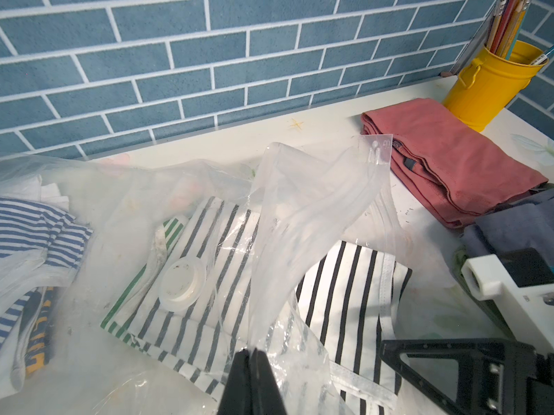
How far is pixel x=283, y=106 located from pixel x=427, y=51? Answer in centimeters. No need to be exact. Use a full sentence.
Between pixel x=283, y=106 and pixel x=427, y=51, the distance is 35 centimeters.

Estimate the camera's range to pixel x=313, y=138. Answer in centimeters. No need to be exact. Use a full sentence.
Pixel x=313, y=138 is at a depth of 44 centimeters.

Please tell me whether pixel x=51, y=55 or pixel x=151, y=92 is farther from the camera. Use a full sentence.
Ranking pixel x=51, y=55 and pixel x=151, y=92 by depth, the farther comes out as pixel x=151, y=92.

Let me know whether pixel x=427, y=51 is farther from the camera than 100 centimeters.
nope

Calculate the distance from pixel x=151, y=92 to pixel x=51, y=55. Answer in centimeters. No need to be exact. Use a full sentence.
The 3D distance between pixel x=151, y=92 and pixel x=51, y=55 comes to 12 centimeters.

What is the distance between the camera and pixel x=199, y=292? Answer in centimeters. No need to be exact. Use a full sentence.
The range from the camera to pixel x=199, y=292 is 25 centimeters.

